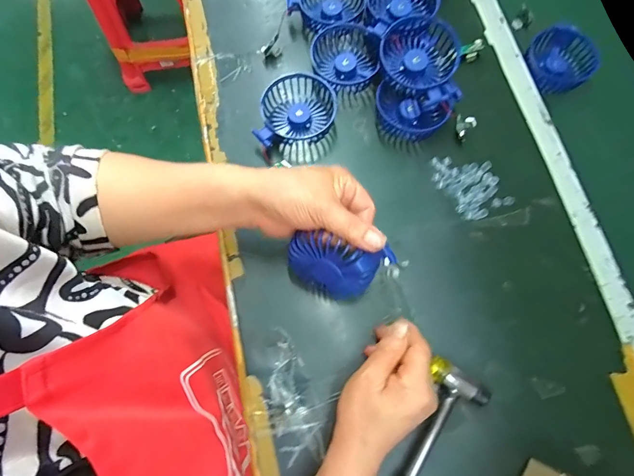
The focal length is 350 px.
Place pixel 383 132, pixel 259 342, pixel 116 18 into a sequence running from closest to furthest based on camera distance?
1. pixel 259 342
2. pixel 383 132
3. pixel 116 18

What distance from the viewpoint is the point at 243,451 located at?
364 mm

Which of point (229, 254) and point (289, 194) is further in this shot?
point (229, 254)

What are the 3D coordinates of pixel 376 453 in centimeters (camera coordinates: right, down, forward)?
(5.1, 18.2, 29.7)

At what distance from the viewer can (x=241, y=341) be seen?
1.235ft

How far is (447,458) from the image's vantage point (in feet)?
1.124

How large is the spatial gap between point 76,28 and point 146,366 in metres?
1.481

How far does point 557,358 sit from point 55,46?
65.31 inches

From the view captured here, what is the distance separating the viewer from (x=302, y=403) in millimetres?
357

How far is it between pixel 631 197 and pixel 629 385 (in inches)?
19.43

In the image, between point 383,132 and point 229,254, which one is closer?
point 229,254

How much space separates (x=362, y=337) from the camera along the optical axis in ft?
1.223

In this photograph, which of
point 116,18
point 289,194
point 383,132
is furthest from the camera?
point 116,18

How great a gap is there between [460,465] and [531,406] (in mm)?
93

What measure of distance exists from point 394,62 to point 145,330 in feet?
1.274

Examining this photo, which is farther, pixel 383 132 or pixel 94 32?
pixel 94 32

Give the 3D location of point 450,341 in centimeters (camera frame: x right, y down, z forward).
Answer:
(14.0, 10.8, 36.7)

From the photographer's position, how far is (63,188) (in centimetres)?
28.9

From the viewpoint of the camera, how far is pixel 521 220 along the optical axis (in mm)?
402

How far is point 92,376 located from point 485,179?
41.9 cm

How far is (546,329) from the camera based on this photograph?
37.3 cm

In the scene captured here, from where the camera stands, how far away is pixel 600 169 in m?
0.706

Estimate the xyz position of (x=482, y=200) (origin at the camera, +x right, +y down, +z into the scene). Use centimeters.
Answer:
(19.3, -4.3, 40.9)
